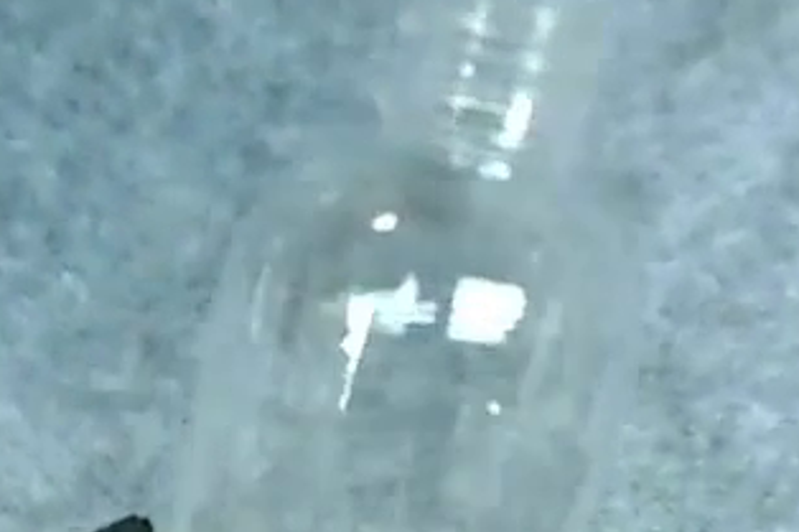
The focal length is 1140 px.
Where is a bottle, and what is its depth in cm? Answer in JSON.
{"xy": [416, 342], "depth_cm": 13.6}
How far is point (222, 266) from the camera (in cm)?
13.3
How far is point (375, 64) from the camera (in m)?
0.122
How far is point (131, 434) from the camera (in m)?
0.143
